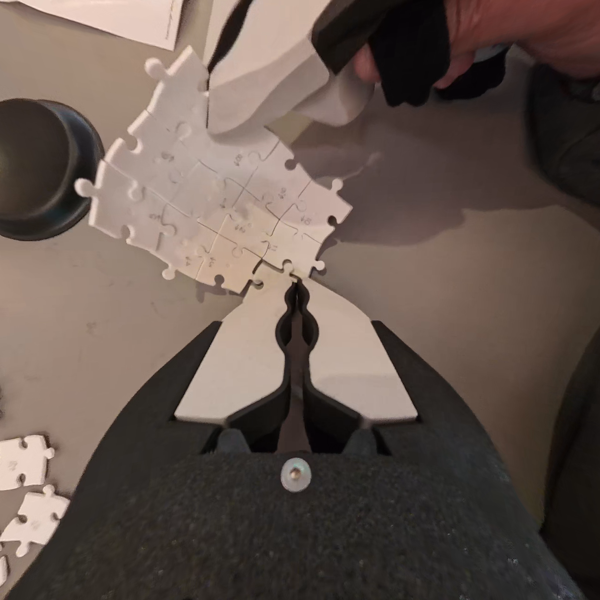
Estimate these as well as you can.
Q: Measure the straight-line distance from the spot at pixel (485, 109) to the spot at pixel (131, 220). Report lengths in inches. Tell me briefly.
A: Somewhere around 8.0 inches.
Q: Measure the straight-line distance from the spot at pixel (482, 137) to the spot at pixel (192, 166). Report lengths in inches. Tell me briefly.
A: Somewhere around 6.5 inches.
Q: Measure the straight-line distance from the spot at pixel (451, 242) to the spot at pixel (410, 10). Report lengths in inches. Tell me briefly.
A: Somewhere around 4.2 inches.
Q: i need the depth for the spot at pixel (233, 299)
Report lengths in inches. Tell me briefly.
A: About 5.9 inches from the camera.
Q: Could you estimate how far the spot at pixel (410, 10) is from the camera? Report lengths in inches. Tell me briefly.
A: The depth is 2.8 inches.
